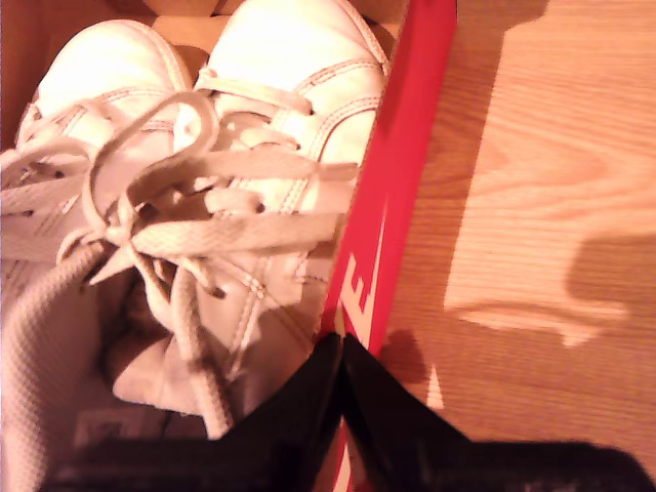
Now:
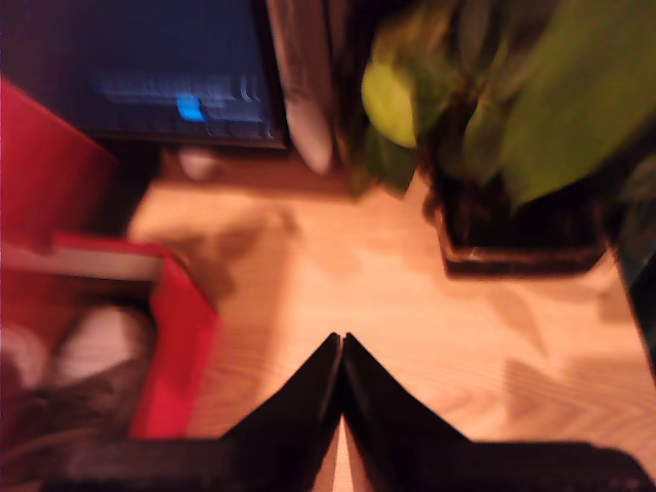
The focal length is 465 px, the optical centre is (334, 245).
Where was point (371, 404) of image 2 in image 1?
on the gripper
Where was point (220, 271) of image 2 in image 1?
out of view
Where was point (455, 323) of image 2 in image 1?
out of view
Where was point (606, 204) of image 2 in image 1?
out of view
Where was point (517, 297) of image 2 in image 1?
out of view
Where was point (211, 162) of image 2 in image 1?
out of view
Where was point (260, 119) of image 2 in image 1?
out of view
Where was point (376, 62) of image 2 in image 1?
out of view
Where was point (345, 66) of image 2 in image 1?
out of view
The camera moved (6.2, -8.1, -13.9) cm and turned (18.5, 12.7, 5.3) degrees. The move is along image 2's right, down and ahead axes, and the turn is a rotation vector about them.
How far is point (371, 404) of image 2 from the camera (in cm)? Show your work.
In image 1: it moves with the camera, so can't triangulate
Estimated depth ≈ 9.1 cm
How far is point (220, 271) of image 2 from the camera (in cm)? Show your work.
In image 1: out of view, so can't triangulate
Estimated depth ≈ 42.9 cm
